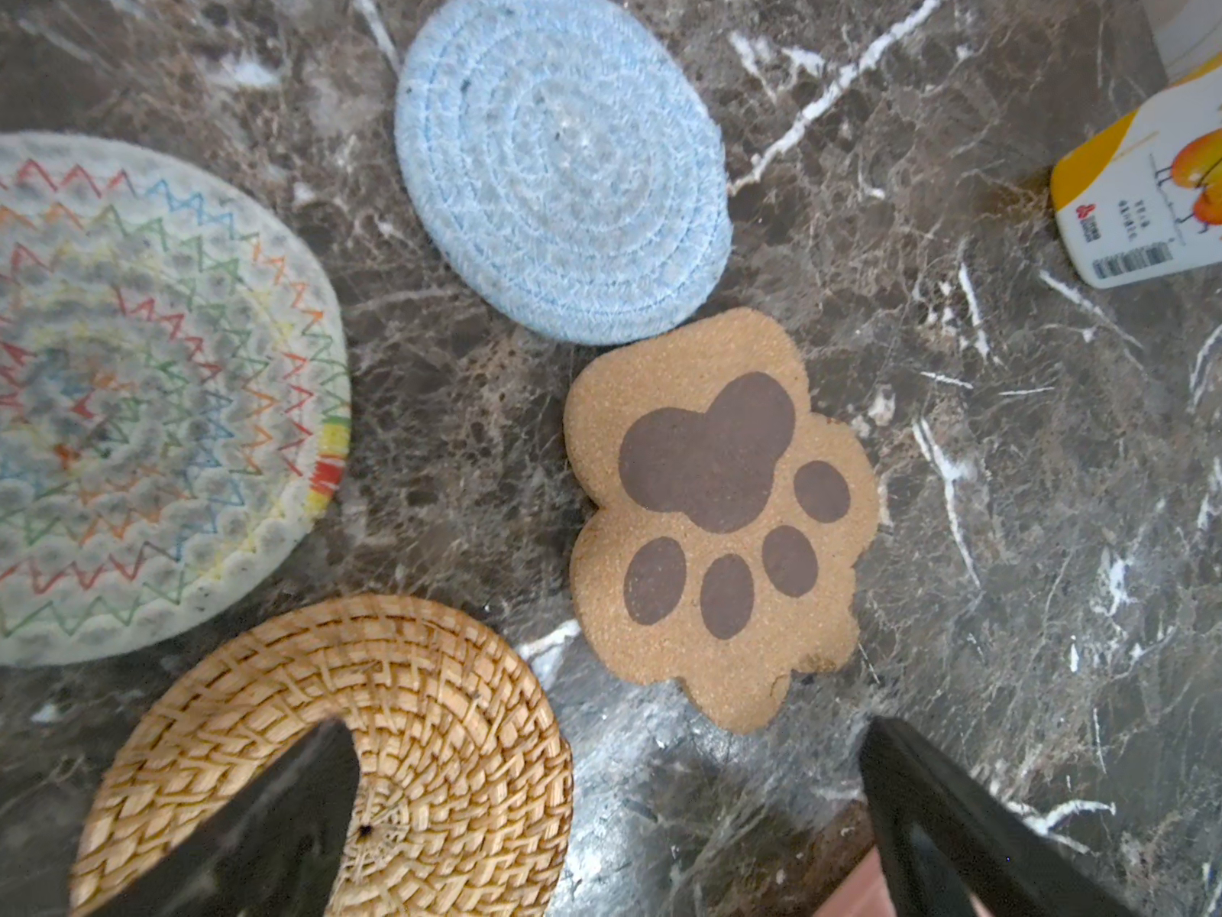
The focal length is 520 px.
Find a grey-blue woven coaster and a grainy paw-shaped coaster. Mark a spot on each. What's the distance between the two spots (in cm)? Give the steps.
Grey-blue woven coaster: pixel (558, 135), depth: about 15.5 cm
Grainy paw-shaped coaster: pixel (732, 485), depth: about 16.7 cm
Gap in the image plane: about 11.4 cm
Depth gap = 16.7 - 15.5 = 1.2 cm
Straight-line distance = sqrt(gap in the image plane^2 + depth gap^2) = sqrt(11.4^2 + 1.2^2) = 11.5 cm
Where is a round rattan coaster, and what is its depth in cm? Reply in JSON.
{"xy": [461, 816], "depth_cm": 13.2}
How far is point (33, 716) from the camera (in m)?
0.109
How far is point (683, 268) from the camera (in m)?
0.166
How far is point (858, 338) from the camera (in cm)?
19.9
